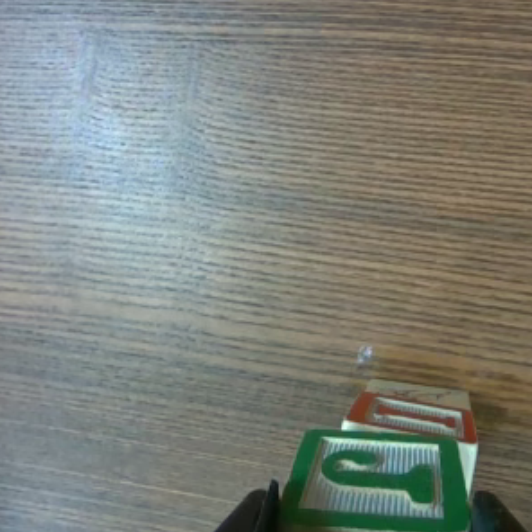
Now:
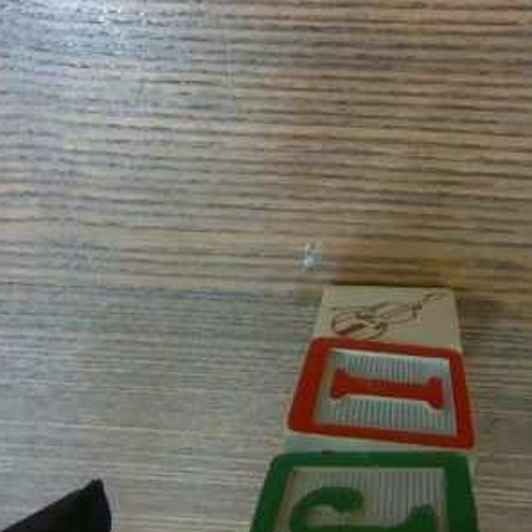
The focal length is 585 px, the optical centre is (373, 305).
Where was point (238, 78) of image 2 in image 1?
[331, 226]
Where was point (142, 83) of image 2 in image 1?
[267, 224]
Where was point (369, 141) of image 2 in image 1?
[415, 276]
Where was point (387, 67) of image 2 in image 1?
[432, 229]
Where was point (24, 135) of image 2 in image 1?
[178, 249]
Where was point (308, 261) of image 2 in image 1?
[360, 360]
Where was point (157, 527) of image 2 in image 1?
out of view
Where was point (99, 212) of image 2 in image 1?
[214, 308]
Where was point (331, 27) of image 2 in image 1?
[398, 201]
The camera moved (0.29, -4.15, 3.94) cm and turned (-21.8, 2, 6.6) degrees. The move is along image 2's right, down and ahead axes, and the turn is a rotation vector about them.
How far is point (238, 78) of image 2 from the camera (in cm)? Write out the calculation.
In image 1: (331, 226)
Lens distortion: small
Without the rotation = (331, 226) rotated by (21.8, -2, -6.6) degrees = (279, -18)
Shift in y = -18 - 78 = -96 px
Pixels from centre = -18 - 305 = -323 px
Depth = (focal length × move down - pixels from centre × move ahead) / shift = (585 × (-4.15) - (-323) × 3.94) / (-96) = (-2427.75 - (-1272.62)) / (-96) = -1155.13 / (-96) = 12.0 cm
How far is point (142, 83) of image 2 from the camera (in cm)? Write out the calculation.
In image 1: (267, 224)
Lens distortion: small
Without the rotation = (267, 224) rotated by (21.8, -2, -6.6) degrees = (206, -13)
Shift in y = -13 - 83 = -96 px
Pixels from centre = -13 - 305 = -318 px
Depth = (focal length × move down - pixels from centre × move ahead) / shift = (585 × (-4.15) - (-318) × 3.94) / (-96) = (-2427.75 - (-1252.92)) / (-96) = -1174.83 / (-96) = 12.2 cm
